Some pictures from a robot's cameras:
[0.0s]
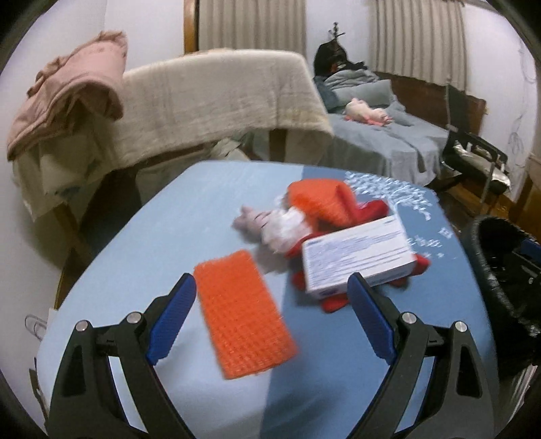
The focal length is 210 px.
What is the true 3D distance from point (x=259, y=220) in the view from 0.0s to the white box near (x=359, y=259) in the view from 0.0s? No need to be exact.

123 mm

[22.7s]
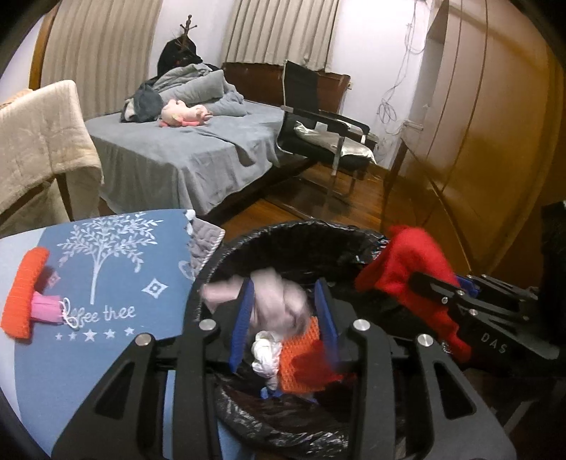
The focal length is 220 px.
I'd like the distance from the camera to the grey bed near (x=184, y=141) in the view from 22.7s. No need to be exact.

770 mm

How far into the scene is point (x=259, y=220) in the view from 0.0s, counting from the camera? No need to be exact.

246 mm

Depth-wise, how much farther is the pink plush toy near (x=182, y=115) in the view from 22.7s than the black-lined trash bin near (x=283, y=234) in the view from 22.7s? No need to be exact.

604 mm

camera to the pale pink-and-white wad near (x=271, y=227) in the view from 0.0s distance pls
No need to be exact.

207 mm

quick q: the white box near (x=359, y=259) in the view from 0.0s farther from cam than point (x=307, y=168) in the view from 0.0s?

No

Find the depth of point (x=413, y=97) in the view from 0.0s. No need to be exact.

1886 mm

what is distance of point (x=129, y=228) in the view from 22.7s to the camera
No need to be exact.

290 mm

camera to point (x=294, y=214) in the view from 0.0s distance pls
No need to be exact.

210 mm

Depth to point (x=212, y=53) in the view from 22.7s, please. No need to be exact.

2238 mm

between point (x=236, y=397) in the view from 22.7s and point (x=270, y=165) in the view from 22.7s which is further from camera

Point (x=270, y=165) in the view from 22.7s

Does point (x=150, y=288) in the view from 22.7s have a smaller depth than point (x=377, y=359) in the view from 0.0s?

No

